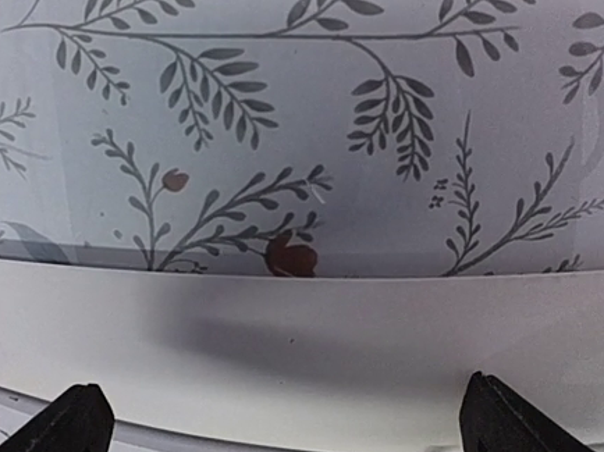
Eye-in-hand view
Need to know: does aligning with the pane located at 405,57 require a leftward move of the jaws?
no

Tell me whether the jaws would still fall short of the pane located at 405,57 once pushed 5.4 centimetres along their axis.
no

In the wrist image, what vertical offset does the pane located at 405,57 have from the end effector's pointing axis, in centimeters?
up 6.9 centimetres

